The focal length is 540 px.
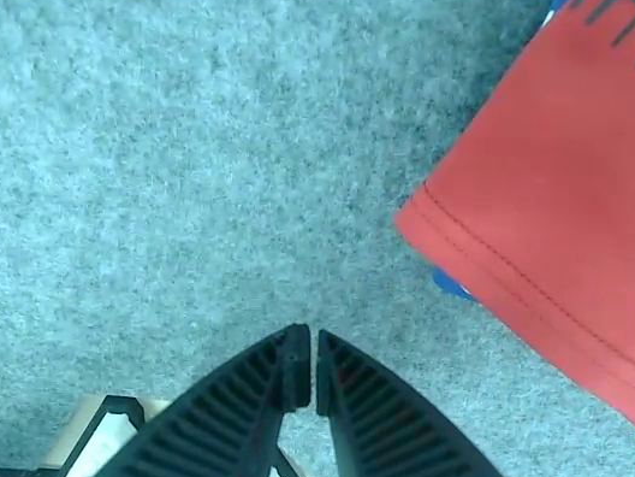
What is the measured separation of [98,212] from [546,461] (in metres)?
0.23

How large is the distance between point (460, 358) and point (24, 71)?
0.20 m

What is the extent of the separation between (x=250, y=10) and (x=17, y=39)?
0.271 feet

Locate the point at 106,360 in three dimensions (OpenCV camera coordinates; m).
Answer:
(-0.095, 0.055, 0.250)

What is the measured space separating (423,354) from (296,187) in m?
0.09

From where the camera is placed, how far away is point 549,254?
0.16 metres

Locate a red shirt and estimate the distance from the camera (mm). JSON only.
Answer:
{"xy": [589, 205], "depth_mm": 149}

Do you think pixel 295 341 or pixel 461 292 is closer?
pixel 295 341

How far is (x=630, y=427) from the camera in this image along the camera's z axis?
0.25 metres

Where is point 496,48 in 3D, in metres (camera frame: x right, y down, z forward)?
(0.062, -0.065, 0.186)

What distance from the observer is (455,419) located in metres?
0.25

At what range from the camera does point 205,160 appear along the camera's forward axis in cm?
20.9

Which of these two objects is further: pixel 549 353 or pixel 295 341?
pixel 549 353

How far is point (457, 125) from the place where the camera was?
0.20m

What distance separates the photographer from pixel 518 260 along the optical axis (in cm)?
16.0

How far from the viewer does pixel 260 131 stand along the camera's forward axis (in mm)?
204

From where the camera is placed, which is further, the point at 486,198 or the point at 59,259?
the point at 59,259

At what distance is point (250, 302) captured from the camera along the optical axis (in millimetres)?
233
